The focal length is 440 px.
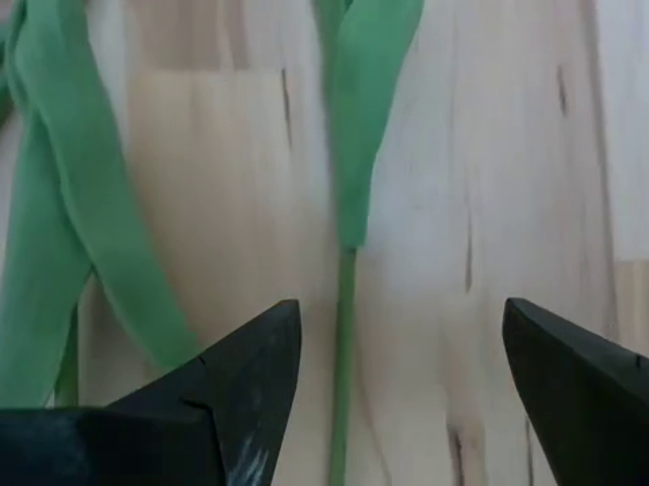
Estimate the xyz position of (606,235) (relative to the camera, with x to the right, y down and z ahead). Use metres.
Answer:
(0.083, -0.002, 0.121)

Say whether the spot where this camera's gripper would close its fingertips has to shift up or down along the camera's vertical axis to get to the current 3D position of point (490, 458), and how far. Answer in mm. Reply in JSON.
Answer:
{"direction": "down", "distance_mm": 41}

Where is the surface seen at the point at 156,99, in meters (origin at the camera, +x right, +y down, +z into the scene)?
(-0.042, -0.036, 0.114)

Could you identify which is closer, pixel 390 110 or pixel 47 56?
pixel 47 56

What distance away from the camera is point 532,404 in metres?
0.088

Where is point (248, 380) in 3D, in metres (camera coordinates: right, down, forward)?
(-0.012, 0.022, 0.070)

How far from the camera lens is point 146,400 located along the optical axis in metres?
0.061

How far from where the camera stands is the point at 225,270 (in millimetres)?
114

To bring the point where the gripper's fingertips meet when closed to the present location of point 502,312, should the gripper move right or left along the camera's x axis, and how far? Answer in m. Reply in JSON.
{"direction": "right", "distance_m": 0.029}

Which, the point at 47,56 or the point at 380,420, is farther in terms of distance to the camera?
the point at 380,420

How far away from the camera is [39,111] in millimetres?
94

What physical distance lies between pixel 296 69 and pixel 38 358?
9.1 centimetres

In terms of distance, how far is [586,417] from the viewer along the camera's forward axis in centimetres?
7.0

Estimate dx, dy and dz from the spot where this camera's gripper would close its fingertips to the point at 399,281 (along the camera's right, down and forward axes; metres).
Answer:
(0.000, -0.009, 0.009)

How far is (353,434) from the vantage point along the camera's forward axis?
114mm

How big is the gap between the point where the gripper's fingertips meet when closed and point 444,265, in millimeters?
21

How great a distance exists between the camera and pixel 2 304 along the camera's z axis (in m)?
0.097

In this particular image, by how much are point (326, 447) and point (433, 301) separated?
0.156 feet

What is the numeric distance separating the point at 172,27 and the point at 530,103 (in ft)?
0.325

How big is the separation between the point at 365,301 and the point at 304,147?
0.143ft

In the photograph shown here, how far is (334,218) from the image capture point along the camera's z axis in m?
0.116

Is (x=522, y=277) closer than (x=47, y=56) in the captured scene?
No

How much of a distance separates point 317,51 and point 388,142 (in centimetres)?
3.1

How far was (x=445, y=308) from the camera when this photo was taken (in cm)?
11.7
